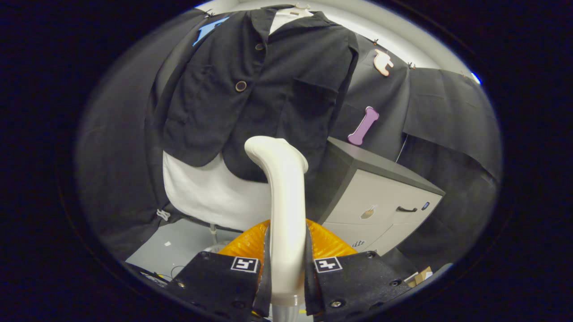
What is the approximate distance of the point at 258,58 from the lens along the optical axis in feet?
0.71

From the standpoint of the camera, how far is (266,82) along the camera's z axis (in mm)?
238

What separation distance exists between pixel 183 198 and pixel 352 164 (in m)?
0.39

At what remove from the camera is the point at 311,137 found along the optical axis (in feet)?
0.98

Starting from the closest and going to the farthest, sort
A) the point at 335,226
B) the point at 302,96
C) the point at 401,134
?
the point at 302,96 → the point at 335,226 → the point at 401,134

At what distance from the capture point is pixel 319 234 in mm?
102

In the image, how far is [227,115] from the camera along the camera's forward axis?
0.24 meters

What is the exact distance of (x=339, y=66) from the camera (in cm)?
25.2

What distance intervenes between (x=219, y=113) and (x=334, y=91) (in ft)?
0.80

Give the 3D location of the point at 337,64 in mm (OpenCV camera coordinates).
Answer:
(113, -273, 249)

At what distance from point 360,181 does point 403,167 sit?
1.647ft

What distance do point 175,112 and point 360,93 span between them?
3.096ft

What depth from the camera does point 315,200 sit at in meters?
0.33

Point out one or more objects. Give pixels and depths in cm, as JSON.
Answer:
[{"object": "white garment", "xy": [210, 192], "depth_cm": 28.4}, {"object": "black jacket", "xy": [259, 90], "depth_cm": 24.1}]

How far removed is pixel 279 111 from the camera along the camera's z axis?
0.27 meters

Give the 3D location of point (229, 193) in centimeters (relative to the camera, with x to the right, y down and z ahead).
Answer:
(-13.7, 7.9, 29.7)

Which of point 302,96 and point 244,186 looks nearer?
point 302,96

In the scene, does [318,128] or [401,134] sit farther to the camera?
[401,134]
